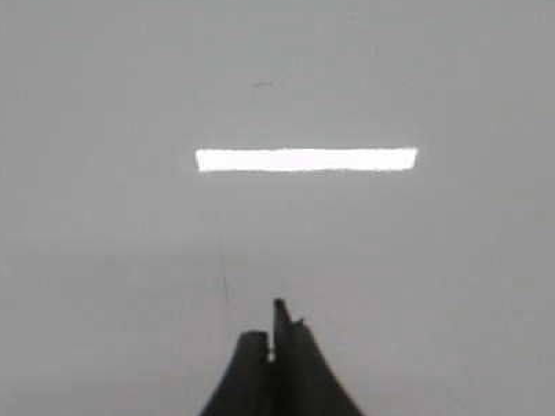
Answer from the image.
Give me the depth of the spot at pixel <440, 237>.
30.7 cm
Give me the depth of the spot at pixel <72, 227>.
30.7 cm
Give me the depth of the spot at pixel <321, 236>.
30.6 cm
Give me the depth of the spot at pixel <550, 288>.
30.6 cm
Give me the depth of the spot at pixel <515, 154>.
31.2 cm
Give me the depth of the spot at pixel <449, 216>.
30.8 cm
